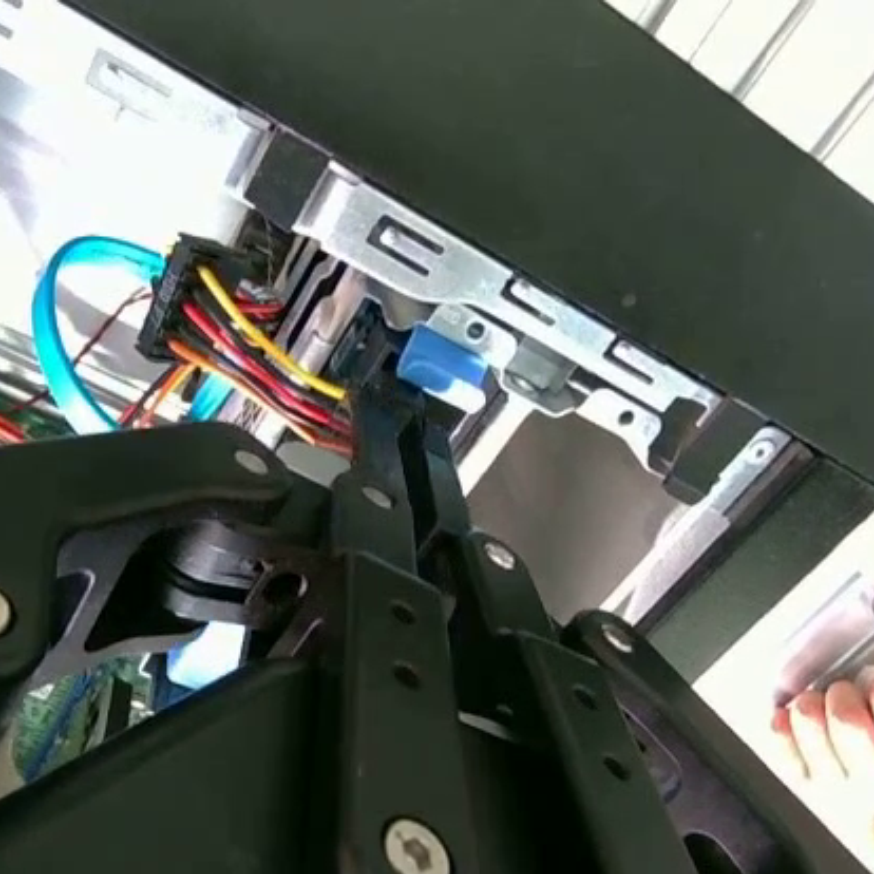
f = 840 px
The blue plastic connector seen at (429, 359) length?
1.6 cm
